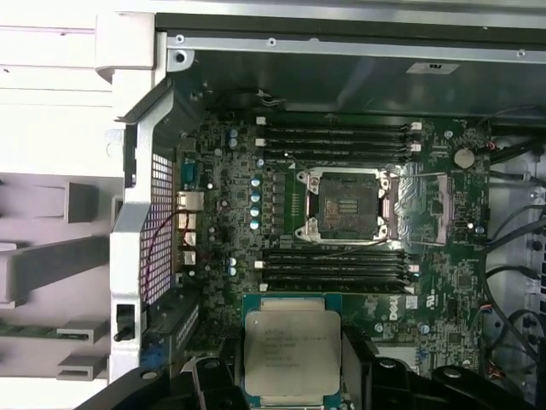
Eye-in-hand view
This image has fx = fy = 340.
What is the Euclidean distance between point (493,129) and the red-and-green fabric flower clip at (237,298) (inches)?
I don't see a red-and-green fabric flower clip.

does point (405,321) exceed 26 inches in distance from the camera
Nope

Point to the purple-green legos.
I can't find the purple-green legos in this picture.

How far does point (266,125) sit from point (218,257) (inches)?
About 5.4 inches.

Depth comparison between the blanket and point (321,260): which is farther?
I don't see any blanket in this image.

